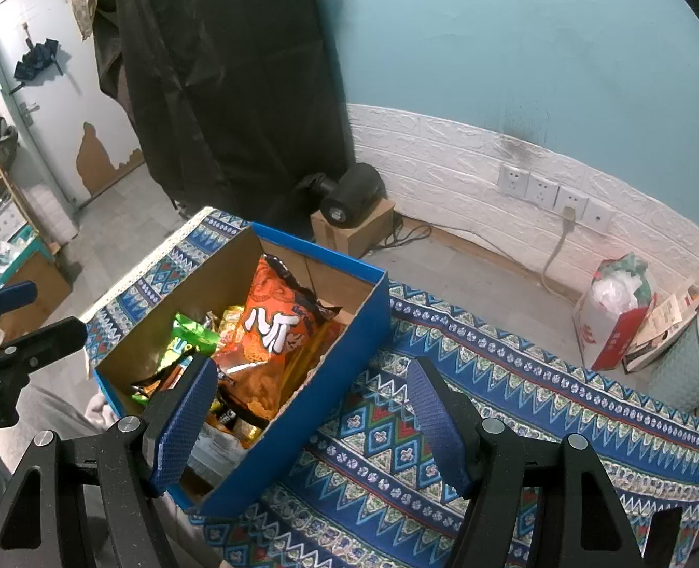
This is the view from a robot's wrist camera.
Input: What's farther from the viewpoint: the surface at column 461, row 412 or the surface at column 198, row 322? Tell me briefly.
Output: The surface at column 198, row 322 is farther.
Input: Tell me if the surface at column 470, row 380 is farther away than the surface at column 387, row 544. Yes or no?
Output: Yes.
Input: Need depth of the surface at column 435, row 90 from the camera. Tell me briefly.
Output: 712mm from the camera.
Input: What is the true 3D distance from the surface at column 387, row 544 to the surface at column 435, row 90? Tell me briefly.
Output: Somewhere around 919mm.
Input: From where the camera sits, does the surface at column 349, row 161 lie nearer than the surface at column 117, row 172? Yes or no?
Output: Yes.
